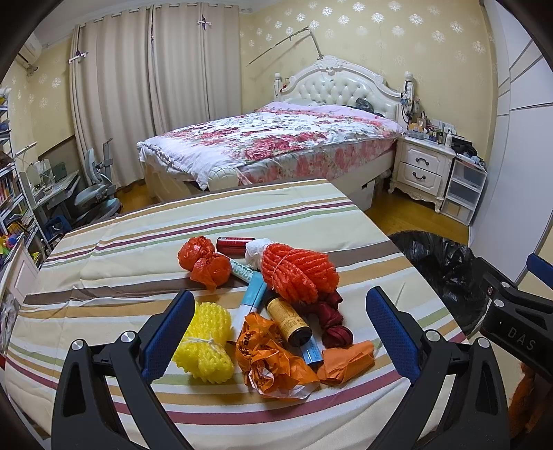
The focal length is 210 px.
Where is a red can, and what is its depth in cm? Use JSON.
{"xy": [233, 247], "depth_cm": 28.5}
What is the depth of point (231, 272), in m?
0.259
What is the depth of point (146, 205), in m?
1.912
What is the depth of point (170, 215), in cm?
40.3
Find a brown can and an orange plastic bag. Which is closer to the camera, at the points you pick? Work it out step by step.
Brown can: pixel (294, 330), depth ≈ 16.6 cm
Orange plastic bag: pixel (275, 372), depth ≈ 12.9 cm
Depths: 12.9 < 16.6
Closer to the camera: orange plastic bag
